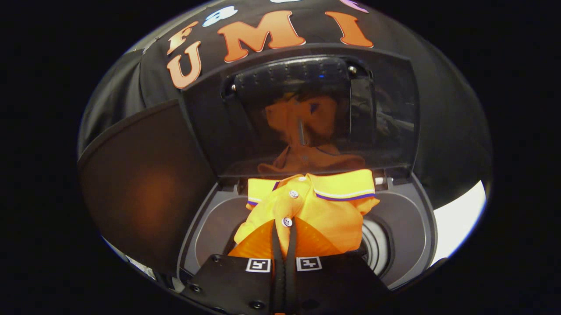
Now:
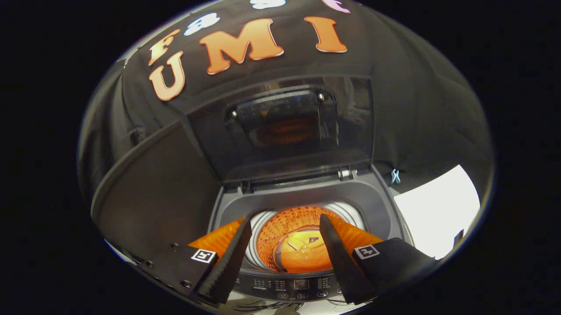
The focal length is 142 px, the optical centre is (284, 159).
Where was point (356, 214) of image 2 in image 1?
[382, 235]
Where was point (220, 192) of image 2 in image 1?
[212, 189]
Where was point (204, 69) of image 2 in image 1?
[221, 57]
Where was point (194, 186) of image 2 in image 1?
[181, 177]
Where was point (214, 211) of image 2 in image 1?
[200, 211]
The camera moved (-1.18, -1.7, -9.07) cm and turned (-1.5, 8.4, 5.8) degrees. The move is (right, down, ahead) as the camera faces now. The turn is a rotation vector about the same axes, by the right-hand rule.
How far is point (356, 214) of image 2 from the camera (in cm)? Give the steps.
In image 1: (382, 235)
Lens distortion: too large to triangulate
Estimated depth ~ 29.0 cm
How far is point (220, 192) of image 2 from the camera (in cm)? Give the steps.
In image 1: (212, 189)
Lens distortion: too large to triangulate
Estimated depth ~ 33.5 cm
